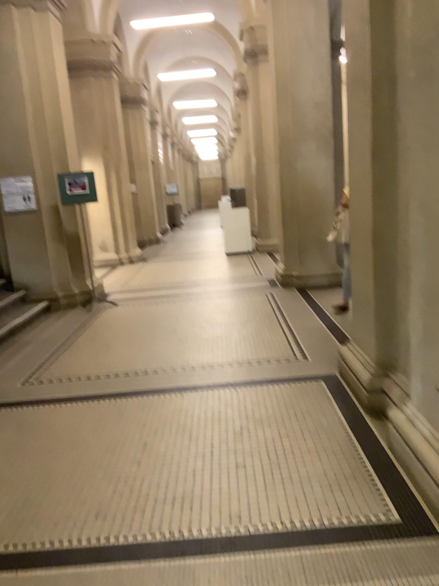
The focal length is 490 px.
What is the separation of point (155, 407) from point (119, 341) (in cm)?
170

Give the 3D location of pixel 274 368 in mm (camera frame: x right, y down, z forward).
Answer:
(437, 625, 3957)

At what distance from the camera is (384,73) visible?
8.85ft

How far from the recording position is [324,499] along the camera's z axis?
2260 mm

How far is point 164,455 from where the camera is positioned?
2.76 m

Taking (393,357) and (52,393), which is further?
(52,393)

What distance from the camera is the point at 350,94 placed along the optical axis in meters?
3.12

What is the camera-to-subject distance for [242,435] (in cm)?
293

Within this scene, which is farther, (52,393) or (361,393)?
(52,393)

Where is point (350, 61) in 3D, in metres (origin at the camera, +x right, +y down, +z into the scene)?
(0.80, -1.41, 3.01)

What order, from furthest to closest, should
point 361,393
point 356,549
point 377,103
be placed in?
point 361,393, point 377,103, point 356,549

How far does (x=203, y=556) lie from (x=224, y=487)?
18.1 inches

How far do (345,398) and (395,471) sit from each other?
902mm

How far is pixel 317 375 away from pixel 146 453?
1.52 meters

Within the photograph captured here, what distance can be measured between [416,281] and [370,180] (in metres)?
0.93

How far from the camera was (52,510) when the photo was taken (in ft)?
7.70

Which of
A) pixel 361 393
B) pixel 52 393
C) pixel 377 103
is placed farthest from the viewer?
pixel 52 393

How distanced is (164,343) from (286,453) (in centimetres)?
235

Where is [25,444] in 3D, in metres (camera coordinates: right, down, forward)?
(-1.22, 0.95, 3.05)

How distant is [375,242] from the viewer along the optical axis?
2.96 m

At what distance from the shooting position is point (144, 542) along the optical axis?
2078mm

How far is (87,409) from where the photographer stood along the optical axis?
347 cm
